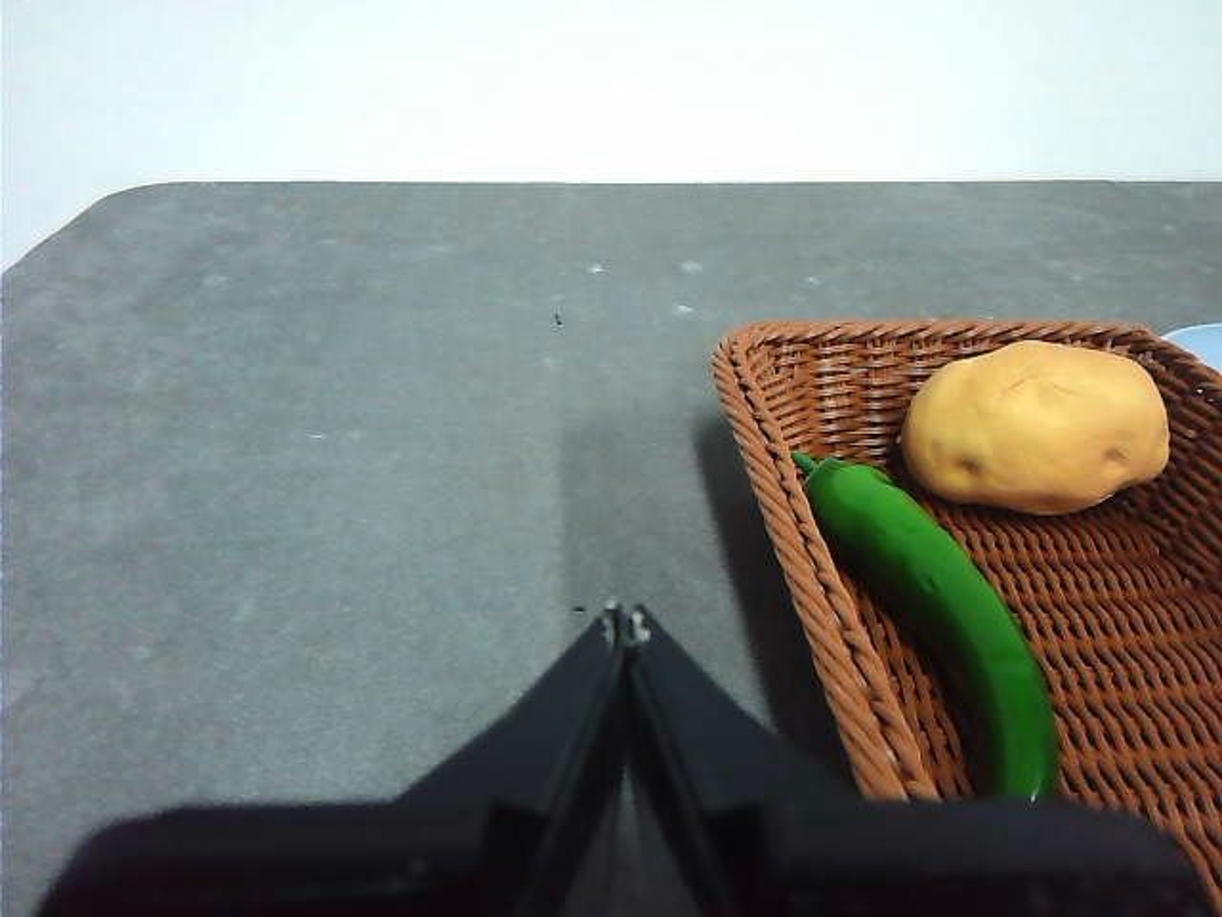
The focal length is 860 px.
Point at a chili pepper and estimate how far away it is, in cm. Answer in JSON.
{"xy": [909, 562], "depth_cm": 26.9}
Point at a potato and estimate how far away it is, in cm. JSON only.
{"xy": [1033, 425], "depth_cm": 30.1}
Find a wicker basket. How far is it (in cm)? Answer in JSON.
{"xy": [1114, 593], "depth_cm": 29.9}
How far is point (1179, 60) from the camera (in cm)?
75.1
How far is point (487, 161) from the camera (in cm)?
73.6
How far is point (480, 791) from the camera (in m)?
0.079
